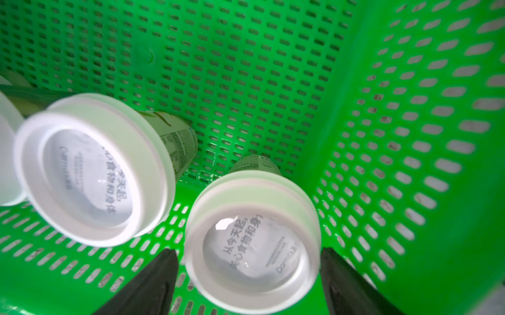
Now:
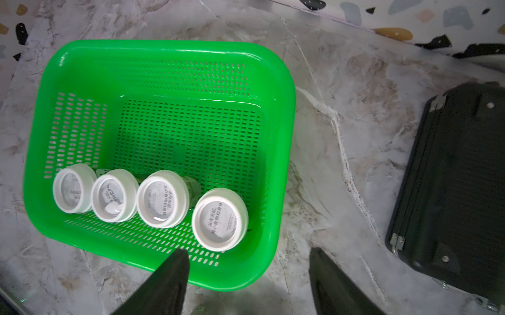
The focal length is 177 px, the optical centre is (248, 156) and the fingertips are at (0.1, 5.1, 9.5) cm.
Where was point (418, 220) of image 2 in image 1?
out of view
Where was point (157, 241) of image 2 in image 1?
[104, 253]
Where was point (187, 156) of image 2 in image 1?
[167, 67]
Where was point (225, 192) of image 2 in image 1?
[270, 184]
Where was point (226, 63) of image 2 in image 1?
out of view
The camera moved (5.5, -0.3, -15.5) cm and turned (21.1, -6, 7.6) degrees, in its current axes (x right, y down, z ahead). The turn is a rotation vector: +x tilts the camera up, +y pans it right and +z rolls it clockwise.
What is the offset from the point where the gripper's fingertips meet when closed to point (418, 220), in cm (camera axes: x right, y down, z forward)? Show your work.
Match in image 1: out of view, so can't triangulate
Depth ~ 20.2 cm
Right of the camera ~ 19.5 cm
Down from the camera ~ 6.8 cm
Offset = (right, down, depth) - fingertips = (19.5, 6.8, 20.2) - (0.1, 5.1, 9.5) = (19.4, 1.7, 10.7) cm
Between the fingers? no
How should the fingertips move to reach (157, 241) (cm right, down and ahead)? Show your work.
Match in image 1: (104, 253)
Lens distortion: small
Without the rotation = (104, 253) rotated by (-21.1, 6, -7.6) degrees = (110, 375)
Parallax in y = 375 - 241 = 134 px
Pixels from centre = 375 - 156 = 219 px
Depth = (focal length * move down - pixels from centre * move ahead) / parallax = (177 * (-0.3) - 219 * (-15.5)) / 134 = (-53.1 - (-3394.5)) / 134 = 3341.4 / 134 = 24.9 cm
Right of the camera ~ -12.8 cm
Down from the camera ~ 11.1 cm
Offset = (right, down, depth) - fingertips = (-12.8, 11.1, 24.9) - (0.1, 5.1, 9.5) = (-12.9, 6.0, 15.4) cm
Between the fingers? no
